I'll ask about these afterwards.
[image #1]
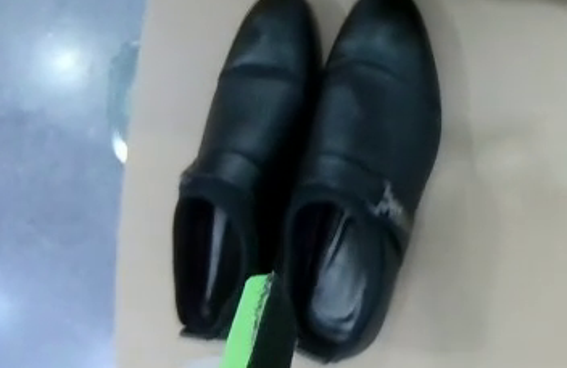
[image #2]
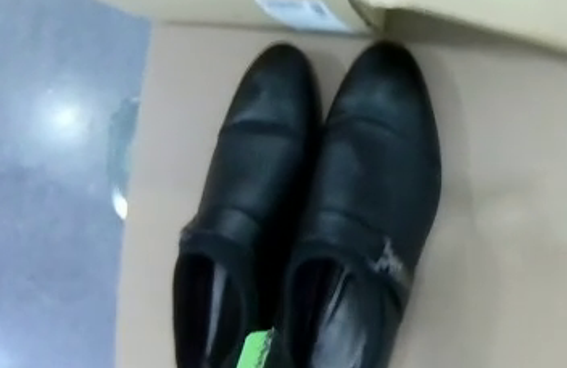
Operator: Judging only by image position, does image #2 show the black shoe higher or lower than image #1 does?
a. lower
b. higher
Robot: a
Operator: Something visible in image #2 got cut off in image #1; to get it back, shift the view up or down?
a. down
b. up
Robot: b
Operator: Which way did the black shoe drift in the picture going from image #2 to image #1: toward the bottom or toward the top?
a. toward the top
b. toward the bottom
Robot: a
